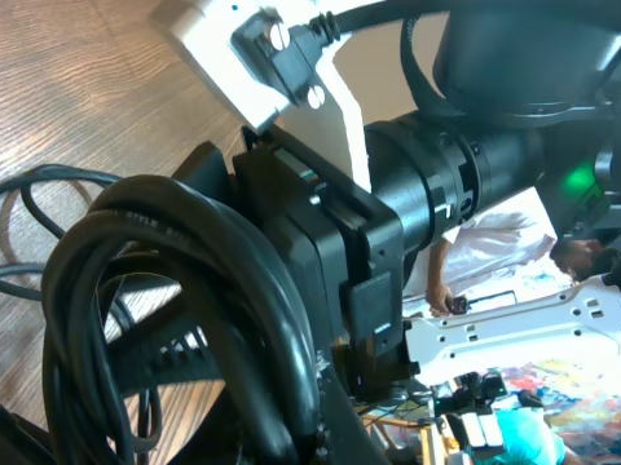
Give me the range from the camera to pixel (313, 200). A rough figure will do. 14 centimetres
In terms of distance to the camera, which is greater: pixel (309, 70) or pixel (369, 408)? pixel (369, 408)
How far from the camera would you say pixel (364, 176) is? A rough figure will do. 15 centimetres
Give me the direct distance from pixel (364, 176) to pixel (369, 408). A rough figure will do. 39 centimetres
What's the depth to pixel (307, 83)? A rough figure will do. 13 centimetres
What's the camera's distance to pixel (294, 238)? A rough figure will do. 12 centimetres
